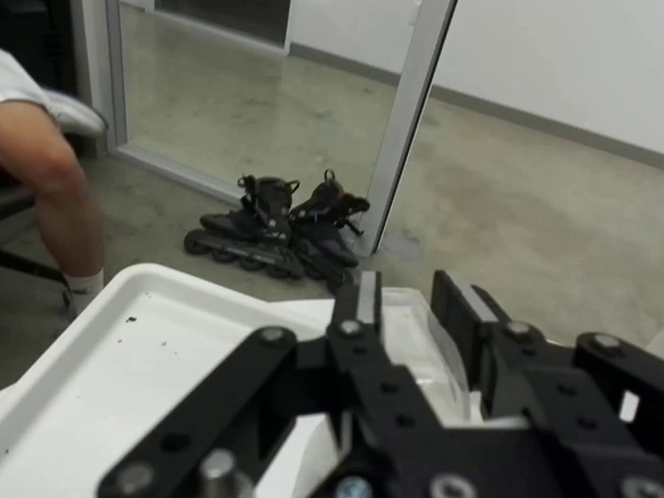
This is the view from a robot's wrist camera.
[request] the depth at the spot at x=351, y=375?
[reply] Approx. 0.103m.
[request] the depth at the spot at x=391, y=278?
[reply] Approx. 1.689m.
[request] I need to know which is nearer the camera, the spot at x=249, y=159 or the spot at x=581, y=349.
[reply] The spot at x=581, y=349.
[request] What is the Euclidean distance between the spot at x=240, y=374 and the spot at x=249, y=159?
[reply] Approx. 2.061m.
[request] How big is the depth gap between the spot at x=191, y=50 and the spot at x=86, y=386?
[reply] Approx. 2.328m.
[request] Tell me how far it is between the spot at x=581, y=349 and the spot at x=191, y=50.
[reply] Approx. 2.936m.
